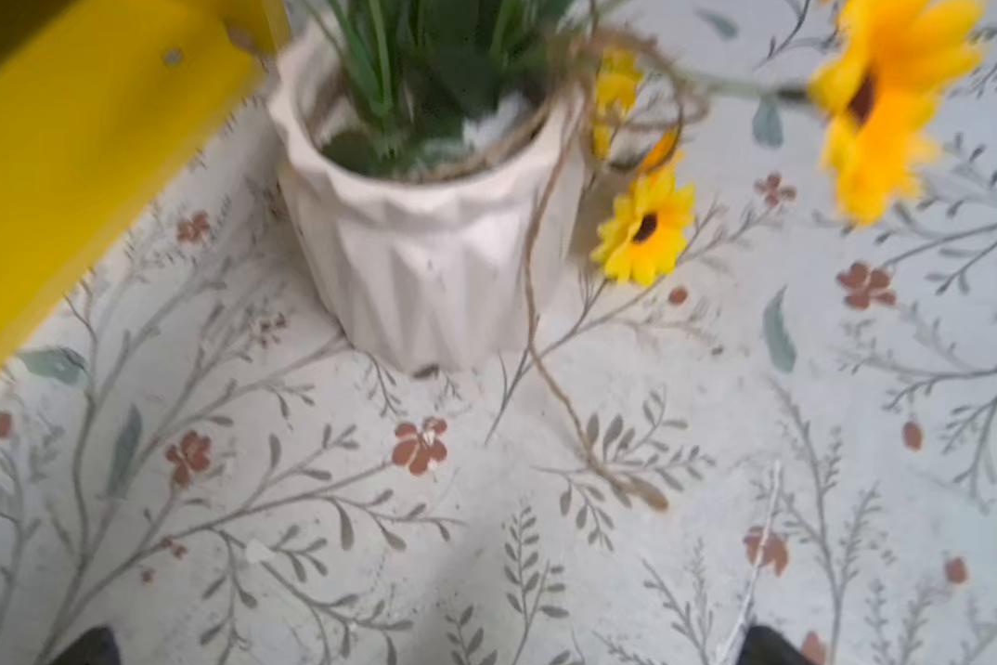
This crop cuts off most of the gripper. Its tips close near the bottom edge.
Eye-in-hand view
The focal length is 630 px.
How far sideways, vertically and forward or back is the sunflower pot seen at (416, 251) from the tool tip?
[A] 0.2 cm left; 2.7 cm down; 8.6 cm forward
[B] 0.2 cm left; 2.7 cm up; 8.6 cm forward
B
